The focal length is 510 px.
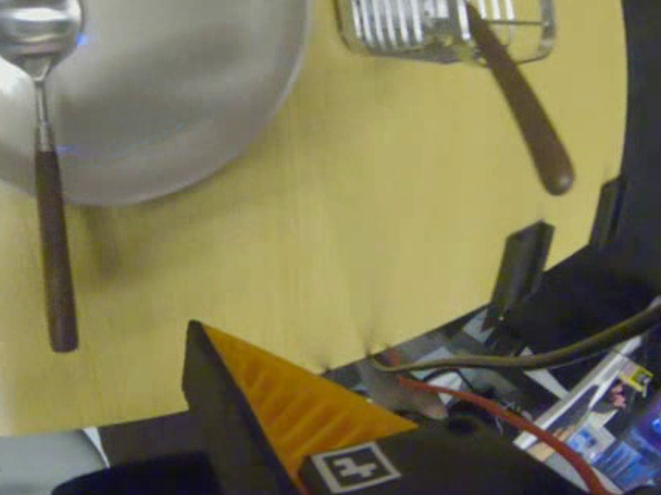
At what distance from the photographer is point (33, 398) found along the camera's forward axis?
0.278 metres

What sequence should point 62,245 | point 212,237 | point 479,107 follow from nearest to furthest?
point 62,245 < point 212,237 < point 479,107

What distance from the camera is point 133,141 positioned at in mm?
235

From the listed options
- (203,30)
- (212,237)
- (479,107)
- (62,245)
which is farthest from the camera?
(479,107)

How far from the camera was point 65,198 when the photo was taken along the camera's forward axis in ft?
0.702

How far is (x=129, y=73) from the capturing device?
221 millimetres

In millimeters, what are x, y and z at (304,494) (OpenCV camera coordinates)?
(1, 53, 87)

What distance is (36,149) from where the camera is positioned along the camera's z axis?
0.189 meters

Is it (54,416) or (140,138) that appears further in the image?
(54,416)

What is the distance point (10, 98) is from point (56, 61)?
0.104 ft

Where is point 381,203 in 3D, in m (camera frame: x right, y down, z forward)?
(0.035, -0.031, 0.340)

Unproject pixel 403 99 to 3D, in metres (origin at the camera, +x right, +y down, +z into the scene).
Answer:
(0.053, -0.103, 0.319)

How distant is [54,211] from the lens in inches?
7.63

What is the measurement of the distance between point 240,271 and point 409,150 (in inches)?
5.59

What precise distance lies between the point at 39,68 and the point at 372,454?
0.218 metres

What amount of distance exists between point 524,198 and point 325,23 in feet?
0.839

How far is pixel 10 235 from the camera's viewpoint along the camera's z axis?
22.7 centimetres

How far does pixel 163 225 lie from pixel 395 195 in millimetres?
158

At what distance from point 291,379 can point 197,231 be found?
175 millimetres

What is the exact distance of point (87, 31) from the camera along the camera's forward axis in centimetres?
20.1

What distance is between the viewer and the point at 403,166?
0.338 meters

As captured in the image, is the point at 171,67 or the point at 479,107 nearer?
the point at 171,67

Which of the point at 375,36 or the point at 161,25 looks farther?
the point at 375,36
